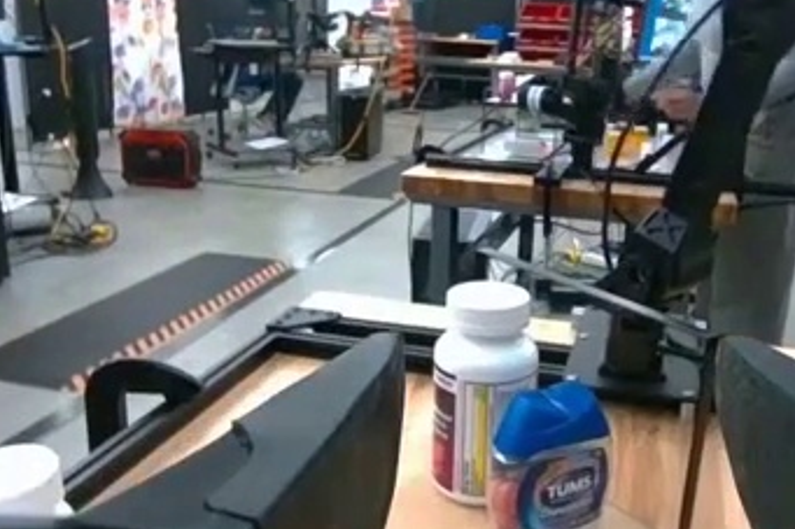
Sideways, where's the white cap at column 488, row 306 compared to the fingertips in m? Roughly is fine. 0.02 m to the left
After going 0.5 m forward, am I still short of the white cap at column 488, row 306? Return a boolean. false
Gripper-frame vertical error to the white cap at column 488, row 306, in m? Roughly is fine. 0.13 m down
